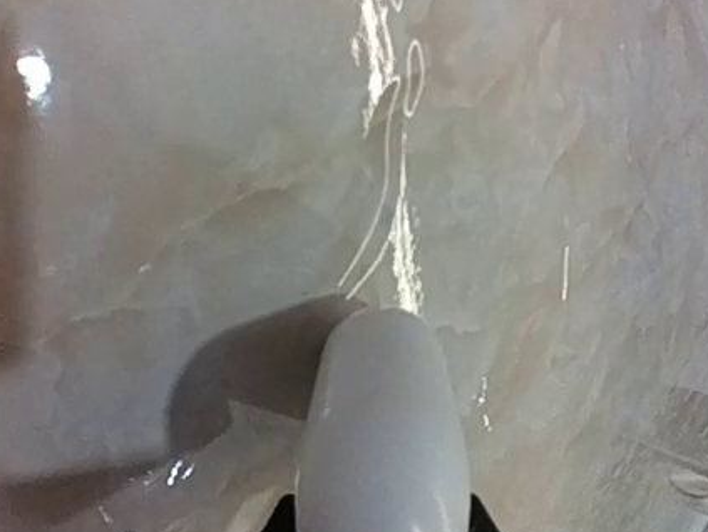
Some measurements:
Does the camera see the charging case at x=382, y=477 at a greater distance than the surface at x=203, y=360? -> Nope
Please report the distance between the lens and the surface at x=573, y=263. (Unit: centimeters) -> Maybe 17.8 centimeters.
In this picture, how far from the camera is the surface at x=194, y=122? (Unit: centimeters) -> The depth is 9.4 centimeters.
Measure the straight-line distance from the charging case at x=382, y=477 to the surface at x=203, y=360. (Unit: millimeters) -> The distance is about 48 millimeters.
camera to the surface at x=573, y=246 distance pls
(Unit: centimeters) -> About 17.6 centimeters.
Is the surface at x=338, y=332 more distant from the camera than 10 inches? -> Nope
